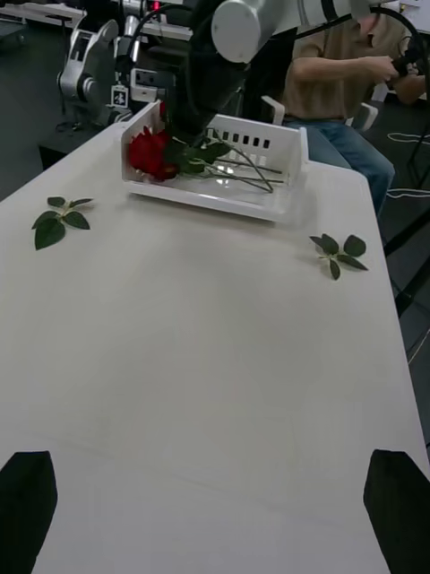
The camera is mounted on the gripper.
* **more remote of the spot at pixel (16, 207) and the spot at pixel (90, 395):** The spot at pixel (16, 207)
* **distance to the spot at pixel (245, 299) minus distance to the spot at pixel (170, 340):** 7.4 cm
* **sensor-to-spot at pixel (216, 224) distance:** 68.3 cm
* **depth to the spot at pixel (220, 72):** 47.1 cm
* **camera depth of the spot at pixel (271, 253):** 63.6 cm
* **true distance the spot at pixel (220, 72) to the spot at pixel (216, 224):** 27.1 cm
